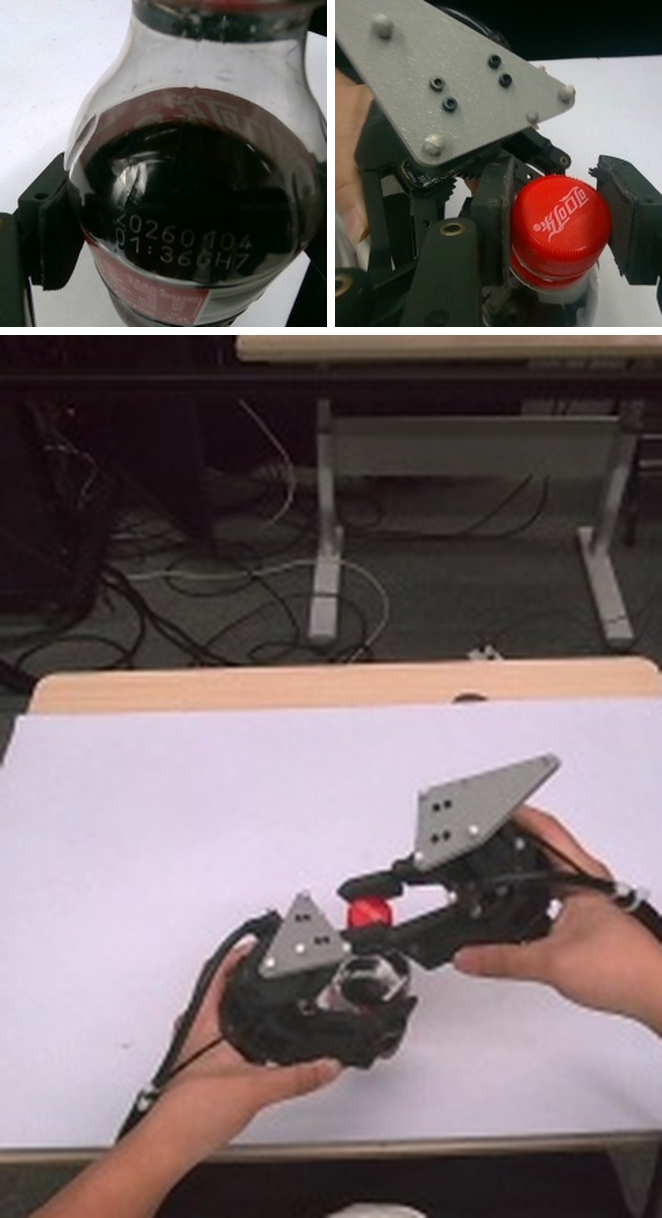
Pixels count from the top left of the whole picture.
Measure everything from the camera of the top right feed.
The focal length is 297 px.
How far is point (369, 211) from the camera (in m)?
0.124
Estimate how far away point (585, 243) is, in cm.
8.1
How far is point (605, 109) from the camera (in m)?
0.436
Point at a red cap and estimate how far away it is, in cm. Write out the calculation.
Pixel: (559, 221)
Edge pixels: (561, 174), (561, 290)
Span in the image = 290 - 174 = 116 px
True span ≈ 3.5 cm
Distance = focal length * true span / span in the image = 297 * 3.5 / 116 = 9.0 cm
